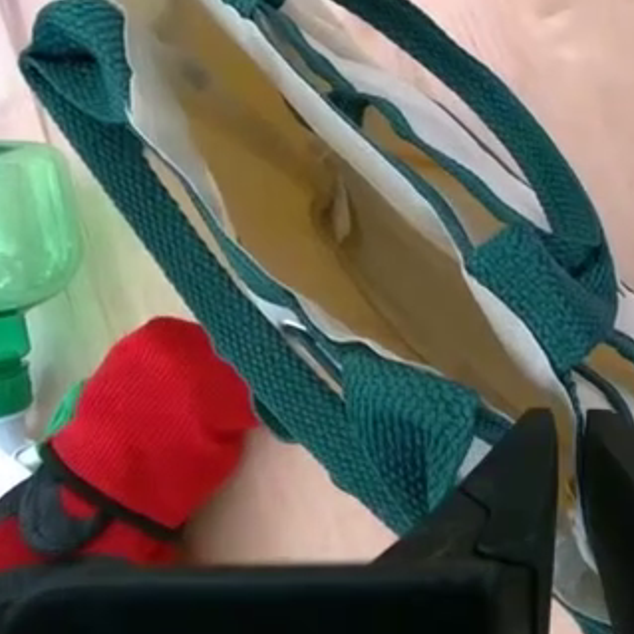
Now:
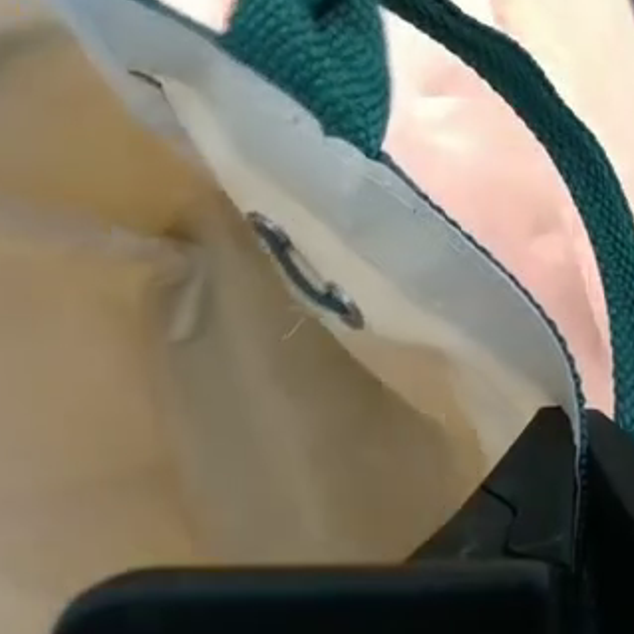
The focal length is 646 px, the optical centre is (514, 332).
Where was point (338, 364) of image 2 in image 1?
hidden
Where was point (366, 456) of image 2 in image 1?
hidden
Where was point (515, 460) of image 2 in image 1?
on the gripper
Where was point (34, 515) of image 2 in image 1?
hidden
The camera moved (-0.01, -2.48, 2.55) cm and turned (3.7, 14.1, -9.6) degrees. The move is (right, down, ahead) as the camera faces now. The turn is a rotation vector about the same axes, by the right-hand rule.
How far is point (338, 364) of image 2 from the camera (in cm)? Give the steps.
Same point in image 1: hidden, so can't triangulate
Depth by eye ~ 22.0 cm
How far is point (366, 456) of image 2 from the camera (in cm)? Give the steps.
Same point in image 1: hidden, so can't triangulate
Depth by eye ~ 21.5 cm
